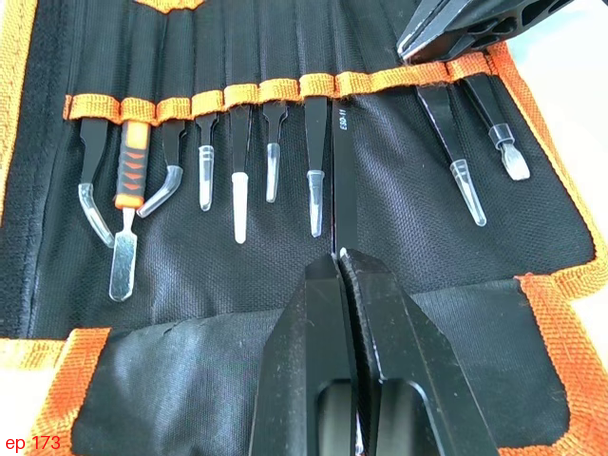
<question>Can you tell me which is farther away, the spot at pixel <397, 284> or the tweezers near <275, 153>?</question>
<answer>The tweezers near <275, 153></answer>
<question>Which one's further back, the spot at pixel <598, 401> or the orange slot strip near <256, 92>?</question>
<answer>The orange slot strip near <256, 92></answer>
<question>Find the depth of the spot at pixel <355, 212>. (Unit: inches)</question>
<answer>5.2 inches</answer>
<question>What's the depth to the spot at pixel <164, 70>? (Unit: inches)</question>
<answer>6.4 inches</answer>
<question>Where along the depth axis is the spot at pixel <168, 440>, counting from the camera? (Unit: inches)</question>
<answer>3.9 inches</answer>
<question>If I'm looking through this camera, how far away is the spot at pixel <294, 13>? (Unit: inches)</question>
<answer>6.6 inches</answer>
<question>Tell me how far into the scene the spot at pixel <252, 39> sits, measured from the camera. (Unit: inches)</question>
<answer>6.5 inches</answer>
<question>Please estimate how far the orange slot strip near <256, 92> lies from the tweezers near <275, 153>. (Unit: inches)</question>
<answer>1.2 inches</answer>
